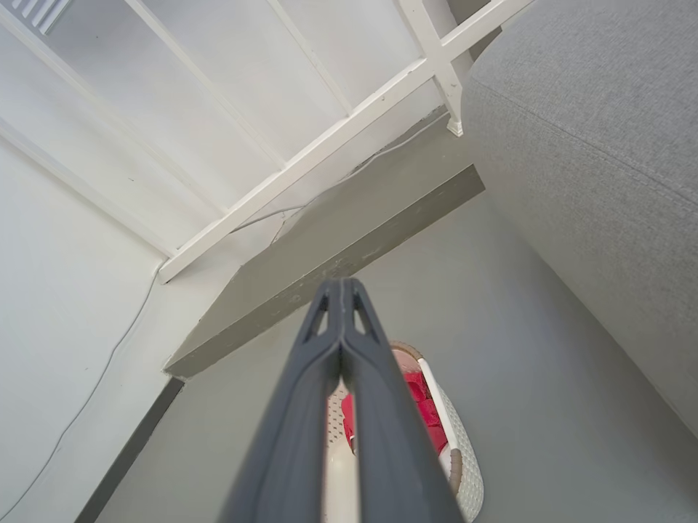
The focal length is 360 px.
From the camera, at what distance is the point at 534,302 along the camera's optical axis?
549 mm

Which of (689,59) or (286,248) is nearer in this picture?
(689,59)

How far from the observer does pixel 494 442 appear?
1.519 ft

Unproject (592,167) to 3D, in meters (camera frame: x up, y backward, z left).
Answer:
(0.068, -0.264, -0.177)

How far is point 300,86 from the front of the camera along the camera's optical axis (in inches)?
37.89

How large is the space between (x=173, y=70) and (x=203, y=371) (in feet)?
2.70

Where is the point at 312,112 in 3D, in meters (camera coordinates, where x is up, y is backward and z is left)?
(0.425, -1.008, 0.104)

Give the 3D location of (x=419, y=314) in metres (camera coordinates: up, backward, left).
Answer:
(-0.097, -0.661, -0.130)

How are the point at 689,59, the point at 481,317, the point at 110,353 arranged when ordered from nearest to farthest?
1. the point at 689,59
2. the point at 481,317
3. the point at 110,353

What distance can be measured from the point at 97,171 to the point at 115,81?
0.24 metres

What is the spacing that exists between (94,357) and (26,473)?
0.988ft

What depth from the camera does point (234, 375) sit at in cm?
90.0

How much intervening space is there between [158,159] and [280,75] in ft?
1.32

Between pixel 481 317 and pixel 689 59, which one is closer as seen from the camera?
pixel 689 59

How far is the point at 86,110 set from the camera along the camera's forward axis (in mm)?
812

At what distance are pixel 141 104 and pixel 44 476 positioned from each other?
3.193ft

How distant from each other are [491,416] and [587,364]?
0.14 meters

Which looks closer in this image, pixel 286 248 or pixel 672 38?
pixel 672 38

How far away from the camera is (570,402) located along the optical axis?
44.4 centimetres

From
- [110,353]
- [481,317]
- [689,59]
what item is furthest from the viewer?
[110,353]

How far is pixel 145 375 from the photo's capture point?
94.6 centimetres

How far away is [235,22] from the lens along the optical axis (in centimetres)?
84.9

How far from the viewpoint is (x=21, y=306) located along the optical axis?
75.1 cm
